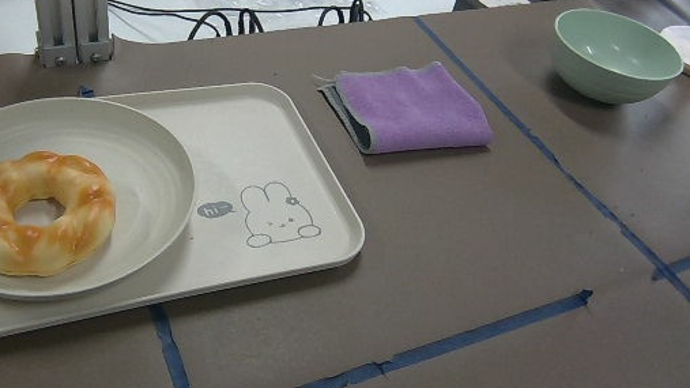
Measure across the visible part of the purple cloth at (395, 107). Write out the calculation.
True span ≈ 13.5 cm
Endpoints: (338, 112), (477, 102)
Span in the image = √((477 - 338)² + (112 - 102)²) = 139 px
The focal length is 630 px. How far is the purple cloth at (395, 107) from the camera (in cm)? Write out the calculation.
Depth = focal length × true span / span in the image = 630 × 13.5 / 139 = 61.2 cm
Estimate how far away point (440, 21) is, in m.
0.773
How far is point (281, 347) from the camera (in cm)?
41.4
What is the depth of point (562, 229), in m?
0.528
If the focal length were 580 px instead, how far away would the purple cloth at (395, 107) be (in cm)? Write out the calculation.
Depth = focal length × true span / span in the image = 580 × 13.5 / 139 = 56.3 cm
